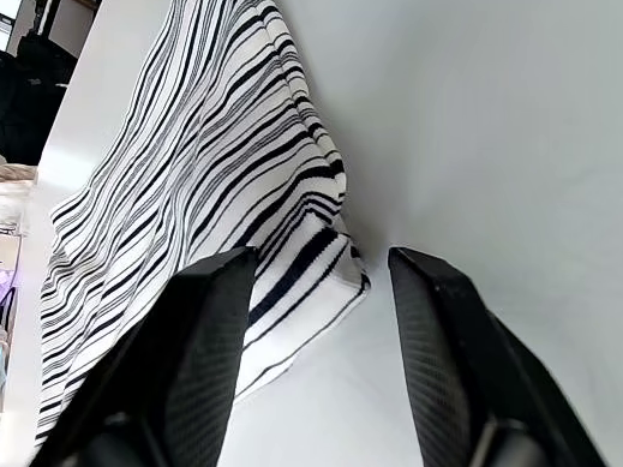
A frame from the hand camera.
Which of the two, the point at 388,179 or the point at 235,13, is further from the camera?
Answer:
The point at 235,13
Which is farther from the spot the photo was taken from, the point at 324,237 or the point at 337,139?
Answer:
The point at 337,139
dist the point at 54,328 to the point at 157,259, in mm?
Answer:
209mm
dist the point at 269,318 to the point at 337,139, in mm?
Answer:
66mm
